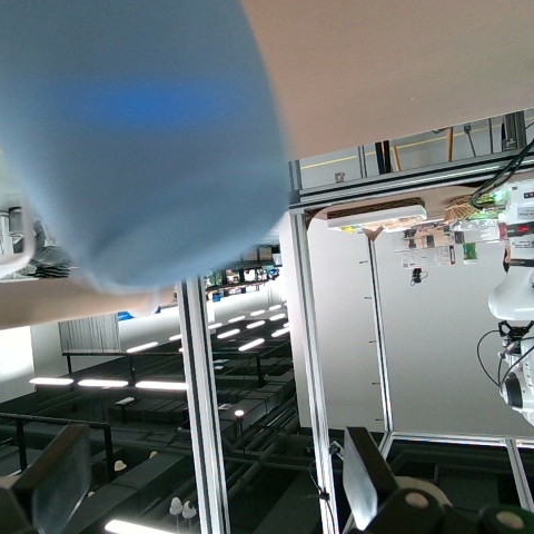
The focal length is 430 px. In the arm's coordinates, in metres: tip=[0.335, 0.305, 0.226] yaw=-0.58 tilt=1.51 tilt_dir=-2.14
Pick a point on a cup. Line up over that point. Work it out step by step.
Cup: pixel (122, 146)
Where the gripper would land: above the image
Gap right in the image ≈ -0.010 m
Gap up in the image ≈ 0.055 m (measured parallel to the ground, though from here the point appears below the landing spot)
Image right, in the arm's axes = (cos(yaw), sin(yaw)) = (cos(-0.58), sin(-0.58)) = (0.836, -0.548)
Image up, in the arm's axes = (-sin(yaw), cos(yaw)) = (0.548, 0.836)
Move = gap right * image right + gap up * image up = -0.010 * (0.836, -0.548) + 0.055 * (0.548, 0.836) = (0.022, 0.051) m
New position = tip + move = (0.335, 0.305) + (0.022, 0.051) = (0.357, 0.356) m
Length of the move = sqrt(0.022^2 + 0.051^2) = 0.056 m
Lined up already (within 0.02 m)? 0.056 >= 0.02, so no
